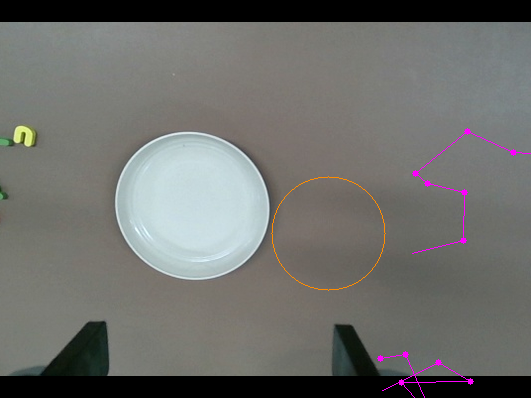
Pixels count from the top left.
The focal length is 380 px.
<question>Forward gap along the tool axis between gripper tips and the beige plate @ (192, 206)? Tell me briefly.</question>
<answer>Around 35.4cm forward.</answer>
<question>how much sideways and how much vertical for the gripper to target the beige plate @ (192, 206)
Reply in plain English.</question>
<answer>6.1cm to the left and 0.2cm up in the end effector's frame.</answer>
